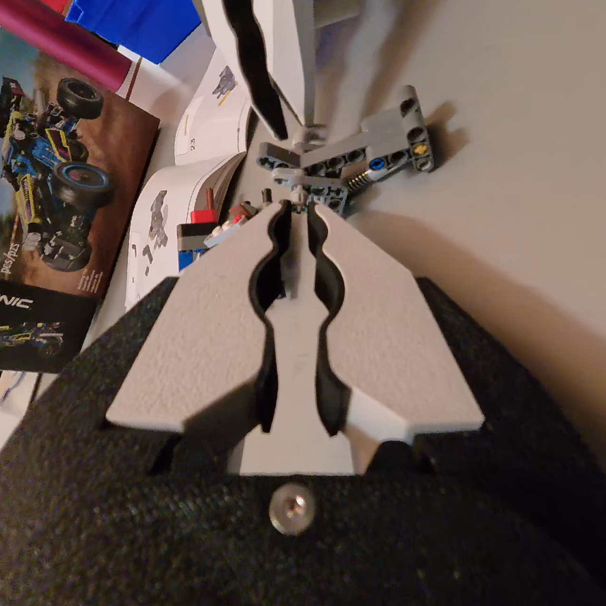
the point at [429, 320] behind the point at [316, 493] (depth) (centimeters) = 3.0
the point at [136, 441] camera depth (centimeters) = 6.5
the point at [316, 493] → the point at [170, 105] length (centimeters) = 41.4
